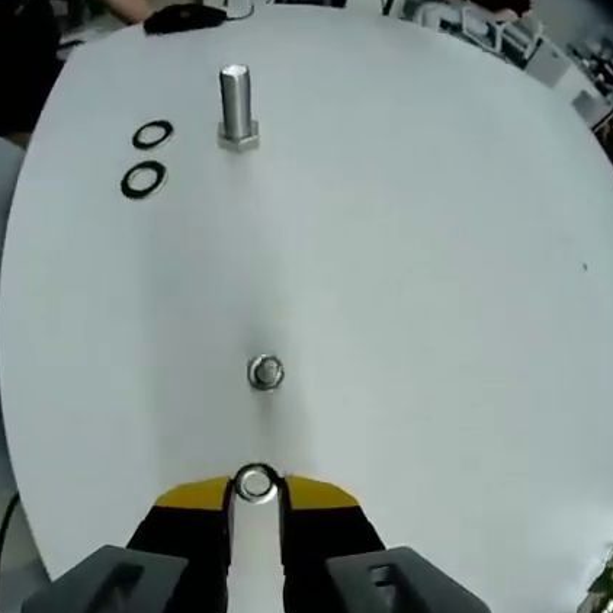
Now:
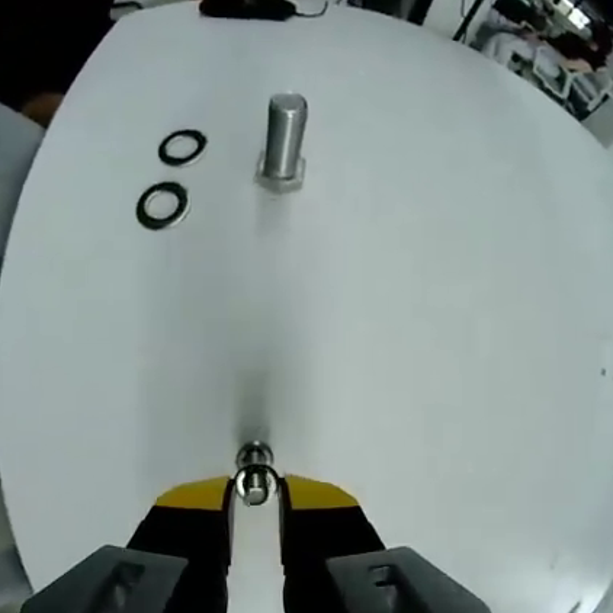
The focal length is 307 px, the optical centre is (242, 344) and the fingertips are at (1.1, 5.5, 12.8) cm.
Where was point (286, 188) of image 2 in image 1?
[246, 146]
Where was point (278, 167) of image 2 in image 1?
[235, 129]
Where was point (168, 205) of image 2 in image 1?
[148, 178]
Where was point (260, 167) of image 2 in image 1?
[221, 134]
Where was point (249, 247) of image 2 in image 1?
[222, 203]
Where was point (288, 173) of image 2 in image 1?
[245, 132]
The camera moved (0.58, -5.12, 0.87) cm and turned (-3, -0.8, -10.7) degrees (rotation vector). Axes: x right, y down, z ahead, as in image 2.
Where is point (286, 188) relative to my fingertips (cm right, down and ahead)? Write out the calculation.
Match in image 1: (246, 146)
Lens distortion: too large to triangulate
Estimated depth ≈ 17.0 cm
Right of the camera ≈ 2.7 cm
Down from the camera ≈ -9.6 cm
From the fingertips = (right, down, depth) - fingertips = (2.7, -9.6, 17.0) - (1.1, 5.5, 12.8) = (1.6, -15.1, 4.2) cm
Between the fingers? no
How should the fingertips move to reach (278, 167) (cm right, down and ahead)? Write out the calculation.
Match in image 1: (235, 129)
Lens distortion: too large to triangulate
Estimated depth ≈ 15.7 cm
Right of the camera ≈ 2.1 cm
Down from the camera ≈ -10.3 cm
From the fingertips = (right, down, depth) - fingertips = (2.1, -10.3, 15.7) - (1.1, 5.5, 12.8) = (1.0, -15.8, 2.9) cm
Between the fingers? no
